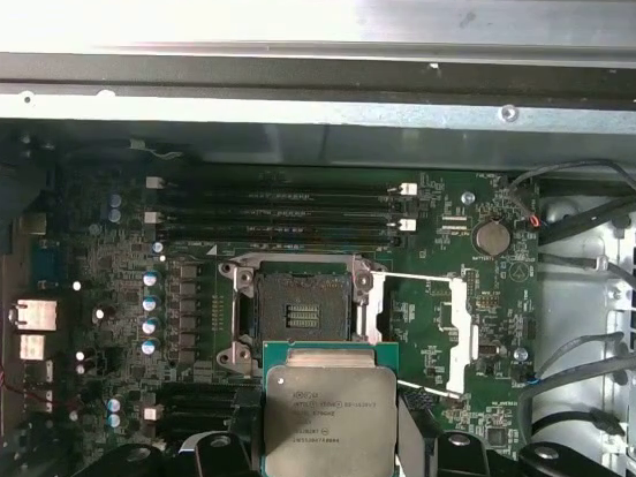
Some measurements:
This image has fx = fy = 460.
Relative to the camera, the point at [375, 399] sits at a depth of 14.6 cm.
Taking depth into account, the point at [540, 233] and the point at [587, 190] are 4.2 cm apart.
The range from the camera to the point at [540, 233] is 29.4 cm.
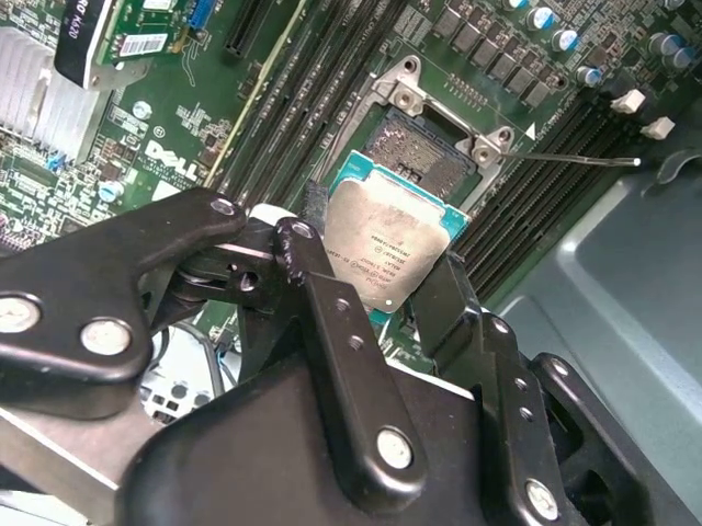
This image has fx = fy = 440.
Relative to the camera, the point at [500, 505] sits at a depth of 6.5 cm.
Taking depth into account, the point at [659, 253] and the point at [454, 77] are 11.9 cm apart.
The range from the camera to the point at [510, 324] is 24.3 cm.
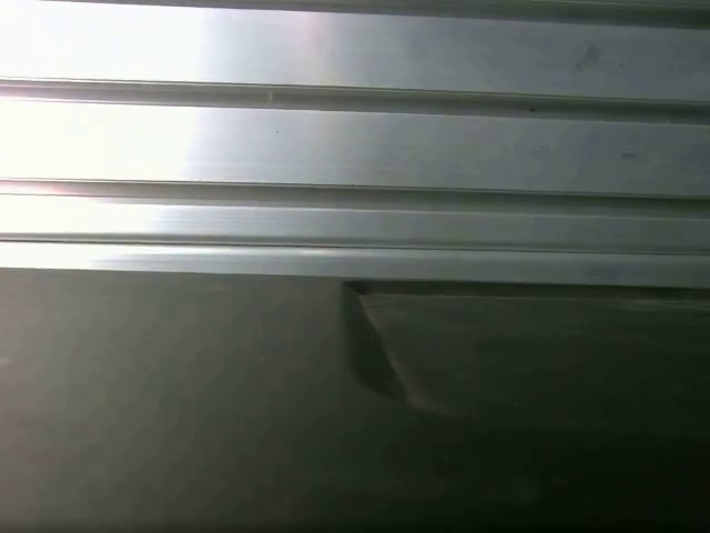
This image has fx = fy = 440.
Relative to the camera, the point at [71, 77] sits at a depth of 17.9 cm.
Taking depth into account, the point at [312, 122] and the point at [71, 77] are 10.1 cm apart.
The range from the camera to the point at [682, 252] is 20.7 cm.
